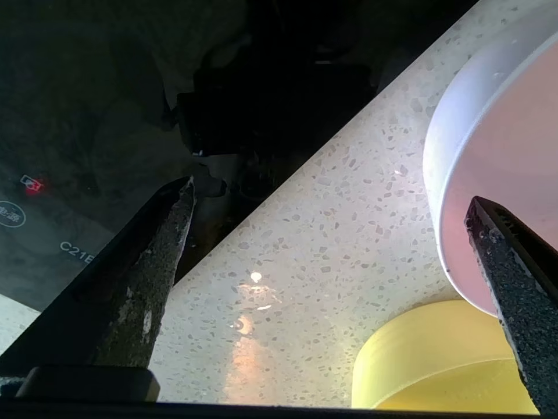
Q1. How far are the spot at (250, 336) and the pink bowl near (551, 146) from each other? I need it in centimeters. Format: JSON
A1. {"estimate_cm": 17.1}

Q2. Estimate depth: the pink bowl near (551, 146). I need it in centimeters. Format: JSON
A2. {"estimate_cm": 14.7}

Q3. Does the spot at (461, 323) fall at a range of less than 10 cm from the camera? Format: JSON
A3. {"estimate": false}

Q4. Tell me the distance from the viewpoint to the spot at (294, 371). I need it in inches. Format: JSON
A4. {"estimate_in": 9.0}

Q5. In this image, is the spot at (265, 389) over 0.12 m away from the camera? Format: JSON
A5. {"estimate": true}

